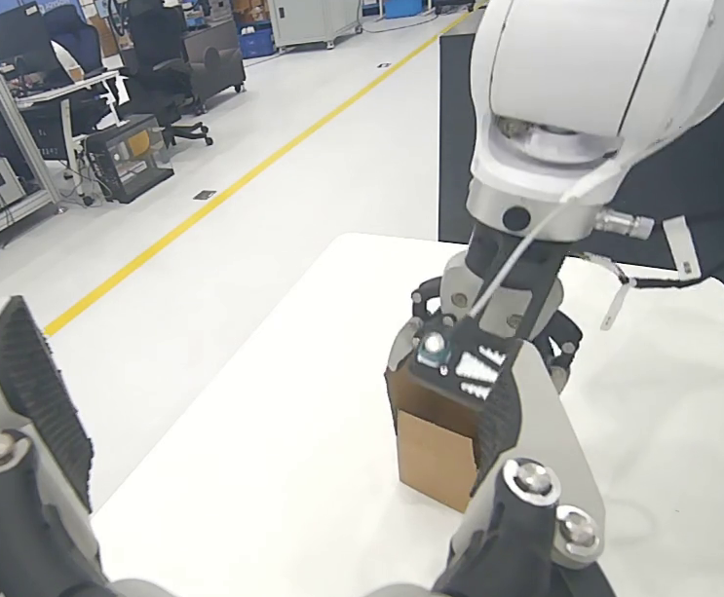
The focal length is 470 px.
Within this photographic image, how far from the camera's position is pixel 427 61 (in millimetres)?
4553

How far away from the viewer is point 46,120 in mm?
2735

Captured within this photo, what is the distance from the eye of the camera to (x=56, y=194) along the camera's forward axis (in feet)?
9.36

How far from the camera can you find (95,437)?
1.38 meters

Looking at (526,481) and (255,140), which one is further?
(255,140)

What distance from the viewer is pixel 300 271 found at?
6.729ft

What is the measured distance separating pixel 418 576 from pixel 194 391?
1.25 meters

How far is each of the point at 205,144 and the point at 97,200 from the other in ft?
3.29

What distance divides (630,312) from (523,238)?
0.48 meters

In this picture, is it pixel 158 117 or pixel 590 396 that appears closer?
pixel 590 396

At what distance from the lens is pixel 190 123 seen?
4144mm

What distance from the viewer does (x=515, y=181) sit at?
0.919 ft

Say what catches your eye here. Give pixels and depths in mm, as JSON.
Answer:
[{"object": "carton", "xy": [434, 449], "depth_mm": 440}]

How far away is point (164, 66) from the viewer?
11.222 ft

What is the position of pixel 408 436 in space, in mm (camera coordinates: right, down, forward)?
(44, 131, 451)

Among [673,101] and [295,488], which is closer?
[673,101]

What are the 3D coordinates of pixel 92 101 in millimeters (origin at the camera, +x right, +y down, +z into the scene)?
(-1787, -1340, 2862)

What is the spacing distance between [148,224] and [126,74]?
1.62m
